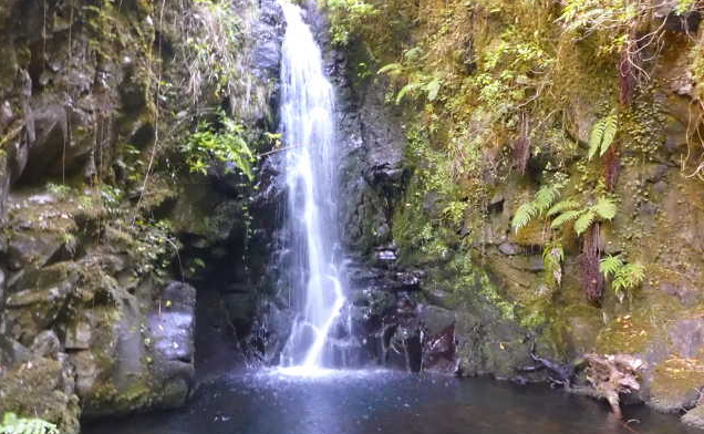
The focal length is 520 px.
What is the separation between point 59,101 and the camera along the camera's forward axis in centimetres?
516

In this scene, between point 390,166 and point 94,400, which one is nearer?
point 94,400

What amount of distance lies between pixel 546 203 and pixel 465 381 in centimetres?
290

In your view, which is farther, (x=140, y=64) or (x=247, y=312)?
(x=247, y=312)

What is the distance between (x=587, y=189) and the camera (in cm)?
758

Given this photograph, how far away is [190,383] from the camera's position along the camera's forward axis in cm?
645

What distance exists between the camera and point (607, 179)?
738cm

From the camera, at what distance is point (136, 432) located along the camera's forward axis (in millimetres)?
5418

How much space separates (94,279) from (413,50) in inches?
289

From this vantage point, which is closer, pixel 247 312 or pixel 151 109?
pixel 151 109

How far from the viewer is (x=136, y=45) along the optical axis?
6.28 m

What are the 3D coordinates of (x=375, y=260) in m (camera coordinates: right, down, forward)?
(0.45, 0.82, 9.78)

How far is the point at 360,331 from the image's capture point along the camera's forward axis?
8.98m

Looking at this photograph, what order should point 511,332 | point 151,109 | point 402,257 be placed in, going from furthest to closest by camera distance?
point 402,257
point 511,332
point 151,109

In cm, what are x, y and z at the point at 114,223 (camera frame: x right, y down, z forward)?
(-272, 7, 601)

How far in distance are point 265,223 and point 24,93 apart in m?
5.05

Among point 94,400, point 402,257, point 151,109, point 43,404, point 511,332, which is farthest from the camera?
point 402,257

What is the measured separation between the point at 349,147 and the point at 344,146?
0.10 metres

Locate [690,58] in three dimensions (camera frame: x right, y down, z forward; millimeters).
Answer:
(4345, -2041, 6717)

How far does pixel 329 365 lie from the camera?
28.2 feet

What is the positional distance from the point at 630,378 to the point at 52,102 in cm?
721

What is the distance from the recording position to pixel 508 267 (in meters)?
8.45

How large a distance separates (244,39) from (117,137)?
3.21 meters
